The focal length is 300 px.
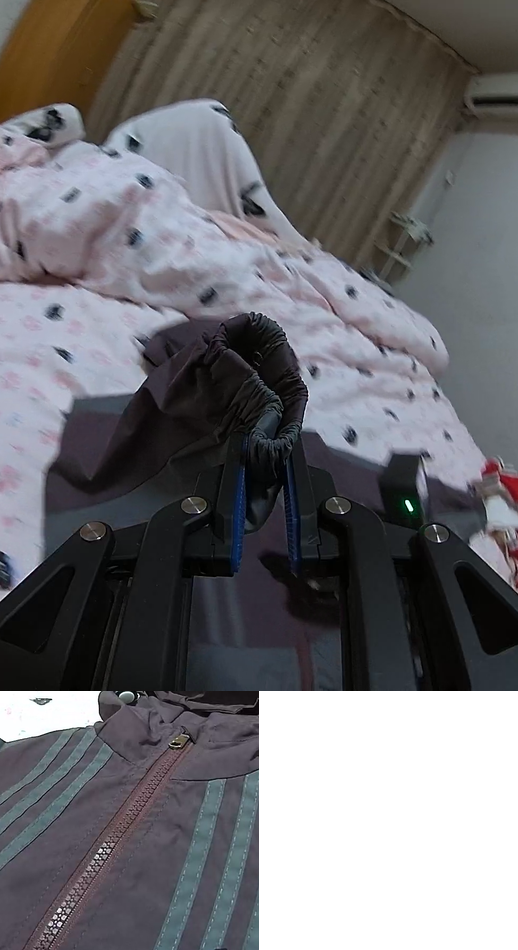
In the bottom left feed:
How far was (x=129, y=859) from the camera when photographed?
0.416ft

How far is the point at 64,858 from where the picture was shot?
0.437 feet

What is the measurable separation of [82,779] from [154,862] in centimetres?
7.2

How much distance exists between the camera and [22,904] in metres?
0.119

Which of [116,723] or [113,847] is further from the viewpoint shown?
[116,723]

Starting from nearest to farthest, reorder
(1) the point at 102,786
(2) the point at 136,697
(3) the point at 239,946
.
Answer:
(3) the point at 239,946, (1) the point at 102,786, (2) the point at 136,697

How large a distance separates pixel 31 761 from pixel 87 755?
0.133 ft

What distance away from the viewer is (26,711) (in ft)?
1.067

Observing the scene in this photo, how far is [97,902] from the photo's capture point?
0.115 metres

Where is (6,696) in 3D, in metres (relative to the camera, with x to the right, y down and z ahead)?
(-0.199, -0.218, 0.447)

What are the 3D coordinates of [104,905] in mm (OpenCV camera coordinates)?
(-10, 33, 114)

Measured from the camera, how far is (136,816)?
143 mm

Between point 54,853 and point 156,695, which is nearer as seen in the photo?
point 54,853

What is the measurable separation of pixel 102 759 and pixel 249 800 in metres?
0.088

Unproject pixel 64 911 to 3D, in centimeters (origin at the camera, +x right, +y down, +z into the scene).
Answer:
(-2.6, 3.6, 11.4)

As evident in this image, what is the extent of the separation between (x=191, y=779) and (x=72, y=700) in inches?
10.12

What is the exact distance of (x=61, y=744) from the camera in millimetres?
197

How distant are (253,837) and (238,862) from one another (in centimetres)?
1.4

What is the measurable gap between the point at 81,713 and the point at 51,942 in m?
0.255

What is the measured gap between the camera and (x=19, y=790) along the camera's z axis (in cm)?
17.5

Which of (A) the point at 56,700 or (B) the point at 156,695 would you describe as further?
(A) the point at 56,700

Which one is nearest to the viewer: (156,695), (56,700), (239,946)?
(239,946)

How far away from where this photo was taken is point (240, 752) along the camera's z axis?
0.153 meters
